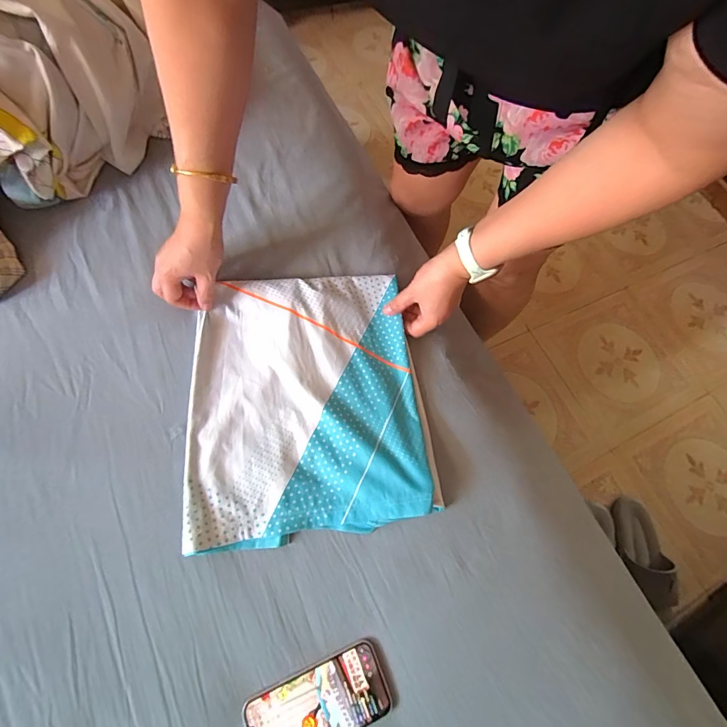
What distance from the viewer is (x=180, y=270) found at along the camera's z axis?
461 mm

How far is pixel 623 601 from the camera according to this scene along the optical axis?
476mm

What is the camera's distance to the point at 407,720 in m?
0.40

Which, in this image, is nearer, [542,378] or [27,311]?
[27,311]

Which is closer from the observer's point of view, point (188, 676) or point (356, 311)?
point (188, 676)

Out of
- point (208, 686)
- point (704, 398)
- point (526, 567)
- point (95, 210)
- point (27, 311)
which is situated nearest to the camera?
point (208, 686)

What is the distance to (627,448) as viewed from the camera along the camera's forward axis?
1049 millimetres

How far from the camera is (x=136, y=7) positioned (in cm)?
58.0

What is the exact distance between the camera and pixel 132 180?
1.994 ft

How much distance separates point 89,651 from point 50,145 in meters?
0.61

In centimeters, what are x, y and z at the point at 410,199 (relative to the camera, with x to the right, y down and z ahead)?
(8.5, -29.2, 67.5)

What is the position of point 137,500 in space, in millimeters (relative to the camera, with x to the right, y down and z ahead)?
(-271, 164, 454)

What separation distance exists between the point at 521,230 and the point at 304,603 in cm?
47.3

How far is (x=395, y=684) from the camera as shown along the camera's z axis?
0.41 metres

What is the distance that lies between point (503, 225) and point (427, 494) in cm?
31.2

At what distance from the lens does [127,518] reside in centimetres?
44.6

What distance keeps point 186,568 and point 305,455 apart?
0.598 ft

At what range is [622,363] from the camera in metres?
1.14

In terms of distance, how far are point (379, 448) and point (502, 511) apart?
171 millimetres

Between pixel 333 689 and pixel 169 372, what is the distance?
420 millimetres

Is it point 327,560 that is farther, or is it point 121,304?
point 121,304

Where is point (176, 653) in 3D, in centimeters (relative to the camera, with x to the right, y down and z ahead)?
(-20.1, 31.0, 40.5)

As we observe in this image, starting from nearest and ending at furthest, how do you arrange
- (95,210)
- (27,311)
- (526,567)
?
(526,567) < (27,311) < (95,210)
